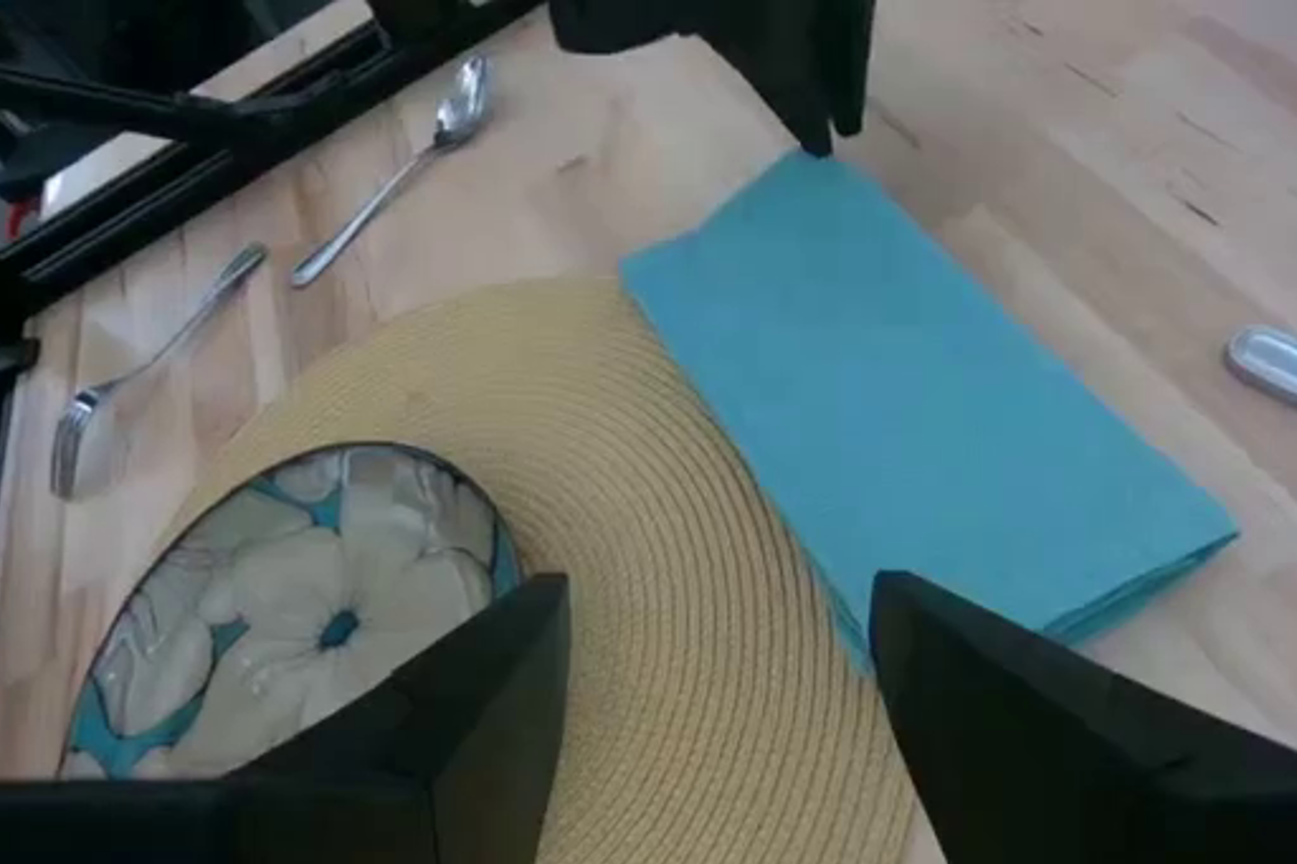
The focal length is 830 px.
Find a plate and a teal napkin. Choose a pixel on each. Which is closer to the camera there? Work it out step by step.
Plate: at (348, 556), depth ≈ 35.5 cm
Teal napkin: at (946, 464), depth ≈ 27.5 cm
Comparison: 27.5 < 35.5
Answer: teal napkin
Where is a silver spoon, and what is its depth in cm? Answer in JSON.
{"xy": [462, 115], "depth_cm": 50.3}
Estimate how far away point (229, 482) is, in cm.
42.2
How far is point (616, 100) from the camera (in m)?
0.477
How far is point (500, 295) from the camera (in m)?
0.422
